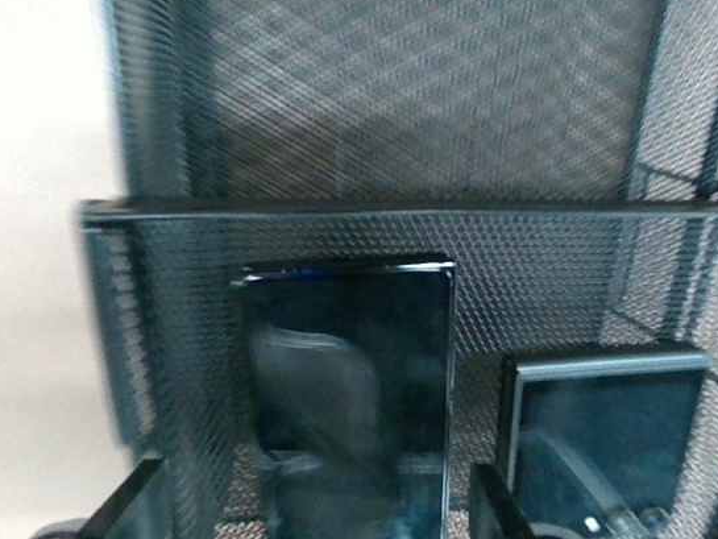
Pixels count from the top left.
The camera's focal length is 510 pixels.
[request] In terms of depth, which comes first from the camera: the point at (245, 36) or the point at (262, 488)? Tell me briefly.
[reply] The point at (262, 488), it seems.
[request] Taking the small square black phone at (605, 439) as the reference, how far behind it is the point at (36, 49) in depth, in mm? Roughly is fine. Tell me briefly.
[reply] by 61 millimeters
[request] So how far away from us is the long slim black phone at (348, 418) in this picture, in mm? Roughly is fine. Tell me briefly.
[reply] Estimated at 191 millimeters.
